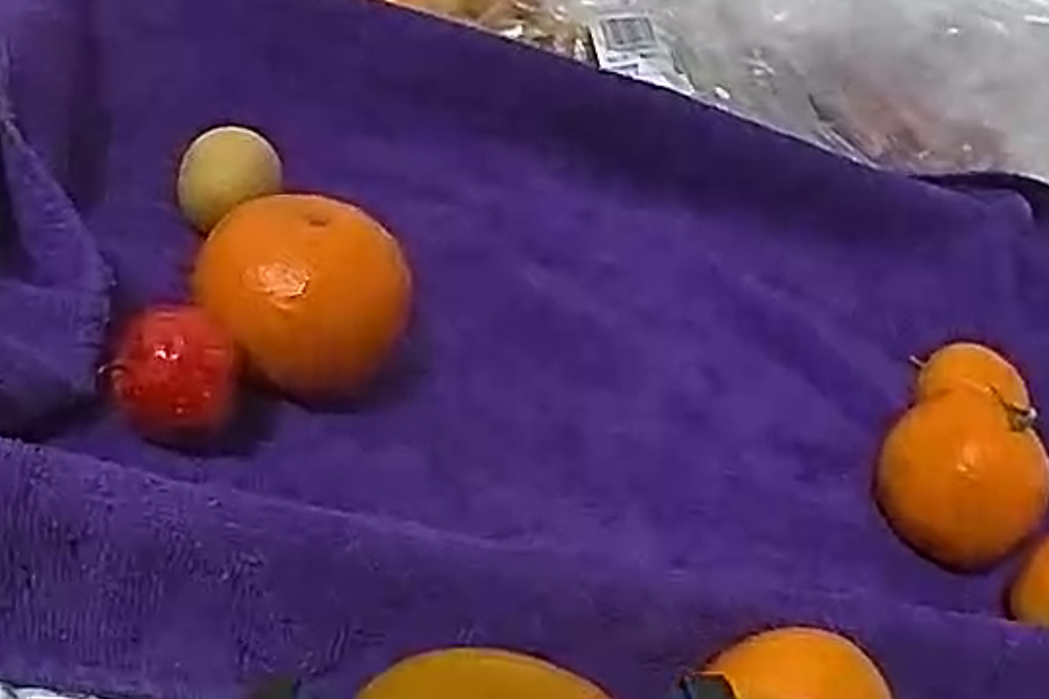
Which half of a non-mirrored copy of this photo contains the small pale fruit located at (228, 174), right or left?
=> left
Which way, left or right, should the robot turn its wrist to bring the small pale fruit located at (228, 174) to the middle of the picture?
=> left
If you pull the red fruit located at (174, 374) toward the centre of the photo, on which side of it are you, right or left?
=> right
